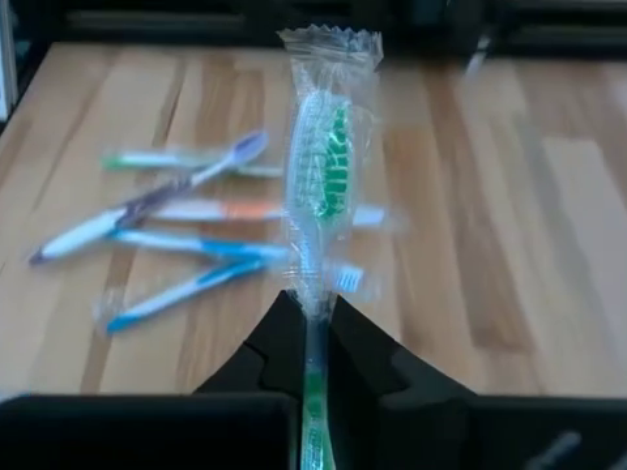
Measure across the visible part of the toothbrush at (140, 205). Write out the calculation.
Physical size ≈ 18.5 cm
Edges: (32, 263), (267, 138)
Size in pixels = √((267 - 32)² + (263 - 138)²) = 266 px
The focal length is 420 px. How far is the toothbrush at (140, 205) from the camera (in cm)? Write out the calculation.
Distance from the camera = focal length × physical size / size in pixels = 420 × 18.5 / 266 = 29.2 cm
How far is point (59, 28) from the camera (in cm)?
41.2
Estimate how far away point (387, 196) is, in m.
0.318
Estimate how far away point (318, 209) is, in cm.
9.4
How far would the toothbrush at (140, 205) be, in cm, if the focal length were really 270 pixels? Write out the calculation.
Distance from the camera = focal length × physical size / size in pixels = 270 × 18.5 / 266 = 18.8 cm
